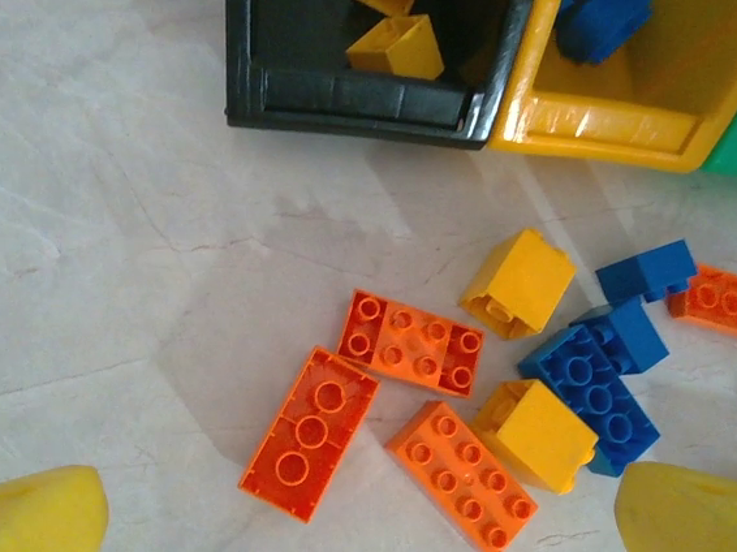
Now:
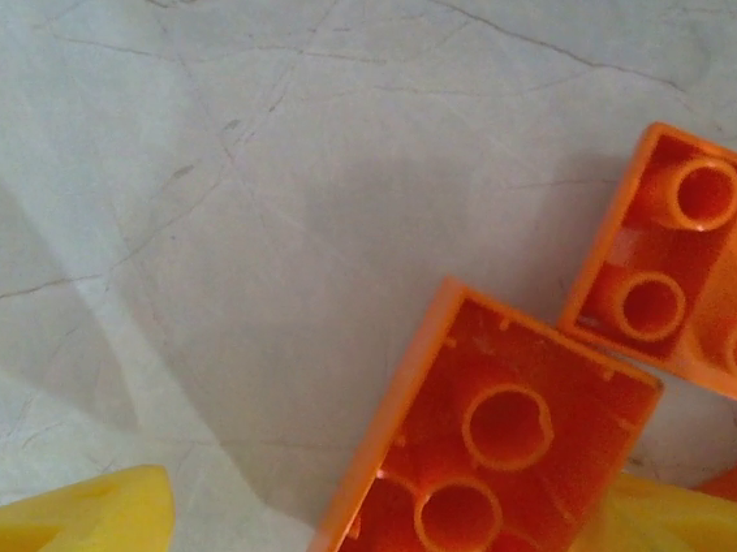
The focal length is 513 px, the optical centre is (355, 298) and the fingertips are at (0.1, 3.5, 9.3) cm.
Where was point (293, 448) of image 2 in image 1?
[236, 430]
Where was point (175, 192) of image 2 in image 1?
[182, 321]
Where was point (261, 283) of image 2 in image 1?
[221, 357]
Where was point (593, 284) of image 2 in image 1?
[342, 339]
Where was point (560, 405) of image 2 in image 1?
[347, 388]
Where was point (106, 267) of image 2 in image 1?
[149, 354]
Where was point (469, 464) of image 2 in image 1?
[315, 411]
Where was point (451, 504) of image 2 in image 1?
[308, 427]
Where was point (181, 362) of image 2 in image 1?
[186, 395]
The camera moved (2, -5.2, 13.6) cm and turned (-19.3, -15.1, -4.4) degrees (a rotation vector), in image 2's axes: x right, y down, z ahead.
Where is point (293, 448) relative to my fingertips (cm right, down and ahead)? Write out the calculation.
In image 1: (236, 430)
Lens distortion: small
With the camera's turn undone = (236, 430) rotated by (19.3, 15.1, 4.4) degrees = (373, 248)
Shift in y = 248 - 448 = -200 px
Pixels from centre = 248 - 298 = -50 px
Depth = (focal length * move down - pixels from centre * move ahead) / shift = (513 * (-5.2) - (-50) * 13.6) / (-200) = (-2667.6 - (-680)) / (-200) = -1987.6 / (-200) = 9.9 cm
Right of the camera = (x - centre x) * depth / focal length = (293 - 355) * 9.9 / 513 = -1.2 cm
Down from the camera = (y - centre y) * depth / focal length = (448 - 298) * 9.9 / 513 = 2.9 cm
From the fingertips = (right, down, depth) - fingertips = (-1.2, 2.9, 9.9) - (0.1, 3.5, 9.3) = (-1.3, -0.6, 0.6) cm
Is that point where the fingertips would close? maybe
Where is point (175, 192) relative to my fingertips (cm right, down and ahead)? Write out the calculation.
In image 1: (182, 321)
Lens distortion: small
With the camera's turn undone = (182, 321) rotated by (19.3, 15.1, 4.4) degrees = (325, 138)
Shift in x = 325 - 175 = 150 px
Pixels from centre = 325 - 355 = -30 px
Depth = (focal length * move right - pixels from centre * move ahead) / shift = (513 * 2 - (-30) * 13.6) / 150 = (1026 - (-408)) / 150 = 1434 / 150 = 9.6 cm
Right of the camera = (x - centre x) * depth / focal length = (175 - 355) * 9.6 / 513 = -3.4 cm
Down from the camera = (y - centre y) * depth / focal length = (192 - 298) * 9.6 / 513 = -2.0 cm
From the fingertips = (right, down, depth) - fingertips = (-3.4, -2.0, 9.6) - (0.1, 3.5, 9.3) = (-3.5, -5.5, 0.3) cm
Is that point where the fingertips would close? no
